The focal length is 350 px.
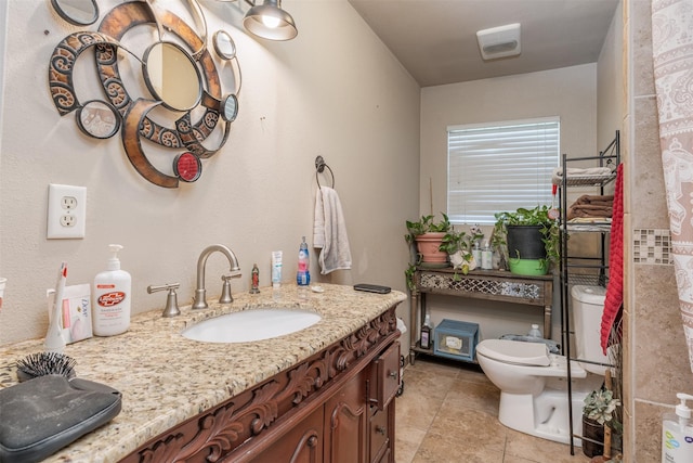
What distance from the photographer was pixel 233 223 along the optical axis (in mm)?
1277

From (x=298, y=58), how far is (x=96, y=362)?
144cm

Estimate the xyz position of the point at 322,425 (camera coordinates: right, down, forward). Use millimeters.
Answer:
(-62, 496, 888)

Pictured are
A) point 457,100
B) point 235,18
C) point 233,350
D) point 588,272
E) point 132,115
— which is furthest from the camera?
point 457,100

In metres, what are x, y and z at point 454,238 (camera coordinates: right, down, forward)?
(0.90, 0.05, 2.90)

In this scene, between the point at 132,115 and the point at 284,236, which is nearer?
the point at 132,115

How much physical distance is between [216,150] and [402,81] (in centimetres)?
211

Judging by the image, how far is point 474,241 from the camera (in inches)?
117

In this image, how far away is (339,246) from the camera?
5.65ft

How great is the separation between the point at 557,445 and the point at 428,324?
1296 mm

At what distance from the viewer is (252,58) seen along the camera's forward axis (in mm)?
1346

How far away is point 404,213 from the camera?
2900mm

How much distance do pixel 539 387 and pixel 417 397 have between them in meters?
0.77

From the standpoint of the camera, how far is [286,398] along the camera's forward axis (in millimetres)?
738

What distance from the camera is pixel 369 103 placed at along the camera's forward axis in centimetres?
230

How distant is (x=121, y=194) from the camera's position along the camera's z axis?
930 millimetres

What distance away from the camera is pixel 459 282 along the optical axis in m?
2.72

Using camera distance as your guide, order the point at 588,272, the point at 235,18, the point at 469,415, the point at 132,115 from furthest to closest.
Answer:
1. the point at 588,272
2. the point at 469,415
3. the point at 235,18
4. the point at 132,115

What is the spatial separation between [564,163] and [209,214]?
1.91m

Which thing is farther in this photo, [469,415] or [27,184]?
[469,415]

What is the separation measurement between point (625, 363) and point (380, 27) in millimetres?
2243

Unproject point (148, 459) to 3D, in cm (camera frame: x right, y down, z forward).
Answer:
(-27, 31, 47)

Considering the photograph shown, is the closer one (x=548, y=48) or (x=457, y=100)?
(x=548, y=48)
